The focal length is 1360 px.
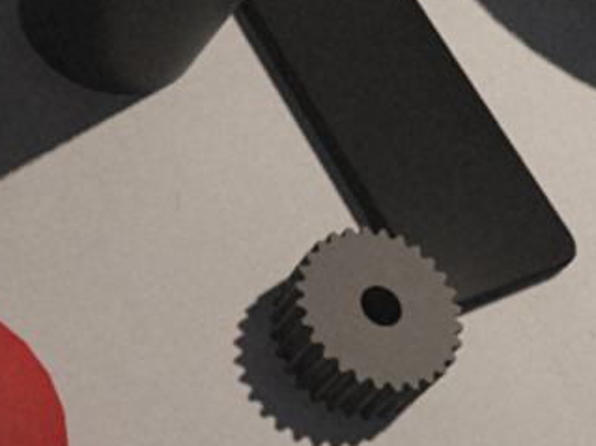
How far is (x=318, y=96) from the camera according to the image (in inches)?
18.31

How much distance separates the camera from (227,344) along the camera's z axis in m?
0.412

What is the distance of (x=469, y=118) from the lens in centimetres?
48.6

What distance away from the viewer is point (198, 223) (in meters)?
0.430

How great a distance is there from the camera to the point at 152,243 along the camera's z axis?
0.420m

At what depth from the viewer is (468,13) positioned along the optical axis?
1.727 ft

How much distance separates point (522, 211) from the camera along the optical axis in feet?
1.551

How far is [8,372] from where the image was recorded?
30.5cm
